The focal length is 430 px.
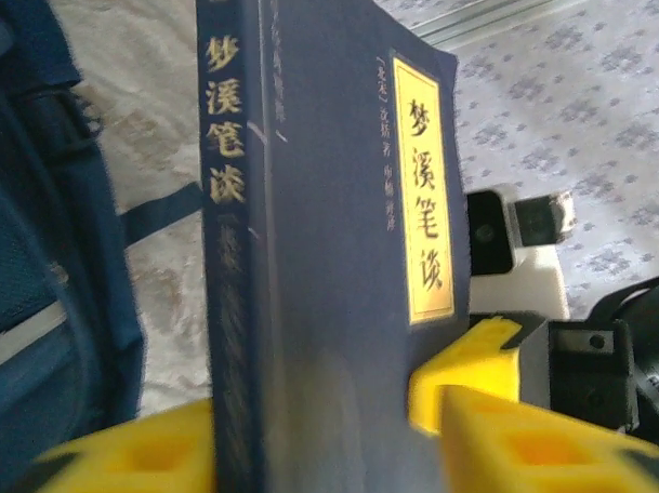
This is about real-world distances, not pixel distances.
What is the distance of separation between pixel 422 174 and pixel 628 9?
670 mm

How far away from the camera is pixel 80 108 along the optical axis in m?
0.23

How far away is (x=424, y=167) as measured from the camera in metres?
0.14

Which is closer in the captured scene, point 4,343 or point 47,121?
point 4,343

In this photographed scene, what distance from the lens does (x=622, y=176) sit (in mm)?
586

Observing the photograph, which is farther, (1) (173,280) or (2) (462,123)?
(2) (462,123)

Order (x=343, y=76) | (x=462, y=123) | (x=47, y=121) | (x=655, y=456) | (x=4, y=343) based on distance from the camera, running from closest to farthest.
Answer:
(x=655, y=456)
(x=343, y=76)
(x=4, y=343)
(x=47, y=121)
(x=462, y=123)

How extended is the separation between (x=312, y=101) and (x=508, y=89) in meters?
0.67

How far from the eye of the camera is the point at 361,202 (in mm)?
110

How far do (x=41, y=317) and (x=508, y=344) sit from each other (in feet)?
0.63

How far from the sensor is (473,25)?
67.1 cm

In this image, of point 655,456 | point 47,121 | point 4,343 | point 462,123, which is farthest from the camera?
point 462,123

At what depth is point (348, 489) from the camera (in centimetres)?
9.7

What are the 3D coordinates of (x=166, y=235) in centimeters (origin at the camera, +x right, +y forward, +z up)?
(-13.3, 35.0, 0.9)

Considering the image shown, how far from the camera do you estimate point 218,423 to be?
0.228 ft

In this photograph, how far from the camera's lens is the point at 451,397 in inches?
3.35

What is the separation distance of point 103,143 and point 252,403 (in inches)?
11.97

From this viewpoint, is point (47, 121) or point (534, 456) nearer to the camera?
point (534, 456)

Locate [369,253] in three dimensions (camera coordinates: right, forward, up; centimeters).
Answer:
(1.1, 11.2, -0.2)

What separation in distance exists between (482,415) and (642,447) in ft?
0.08

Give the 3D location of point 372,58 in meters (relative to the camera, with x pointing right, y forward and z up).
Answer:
(0.012, 0.119, 0.053)

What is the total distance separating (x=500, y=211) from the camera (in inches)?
7.62

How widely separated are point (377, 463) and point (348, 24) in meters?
0.12
